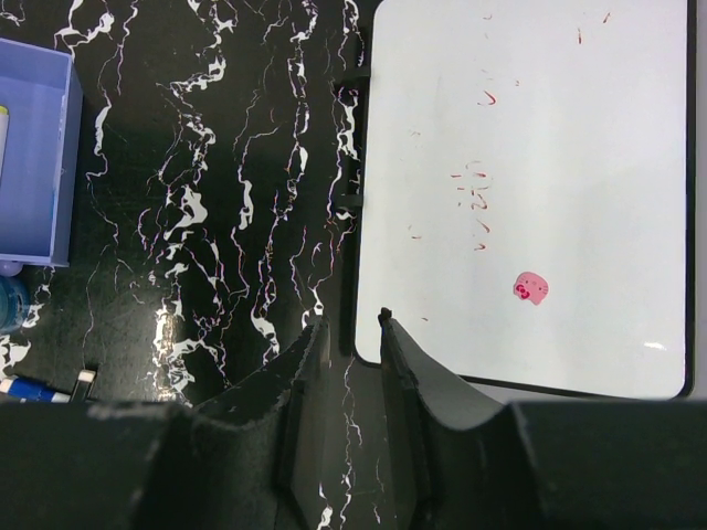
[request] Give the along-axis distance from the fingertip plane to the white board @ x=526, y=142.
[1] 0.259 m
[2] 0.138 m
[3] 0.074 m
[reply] 1
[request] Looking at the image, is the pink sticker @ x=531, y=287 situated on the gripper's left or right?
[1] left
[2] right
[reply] 2
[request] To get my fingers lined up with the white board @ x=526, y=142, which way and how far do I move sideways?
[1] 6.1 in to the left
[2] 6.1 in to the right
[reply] 2
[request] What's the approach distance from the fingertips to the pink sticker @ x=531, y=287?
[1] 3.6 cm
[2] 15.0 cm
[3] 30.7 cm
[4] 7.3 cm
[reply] 2
